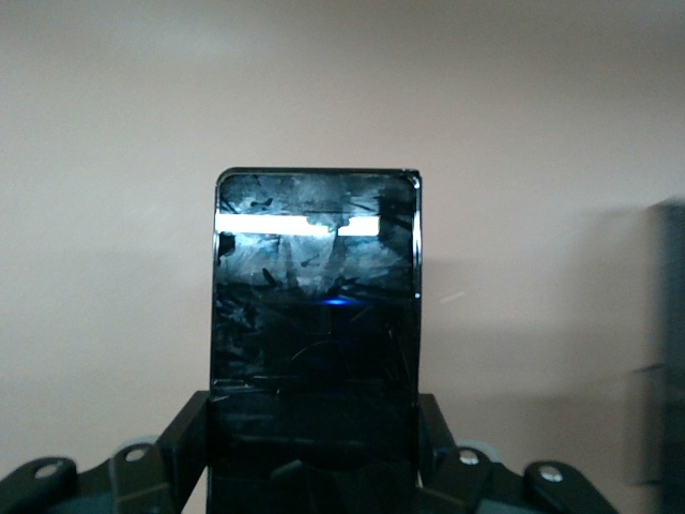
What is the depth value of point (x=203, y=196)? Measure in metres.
0.313
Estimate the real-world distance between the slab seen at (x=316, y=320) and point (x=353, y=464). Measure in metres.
0.052
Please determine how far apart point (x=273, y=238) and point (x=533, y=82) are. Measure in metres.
0.290
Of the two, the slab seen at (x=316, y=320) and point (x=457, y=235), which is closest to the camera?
slab seen at (x=316, y=320)
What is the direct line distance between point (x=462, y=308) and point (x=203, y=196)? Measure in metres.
0.216
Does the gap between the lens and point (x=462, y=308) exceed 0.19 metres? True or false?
true
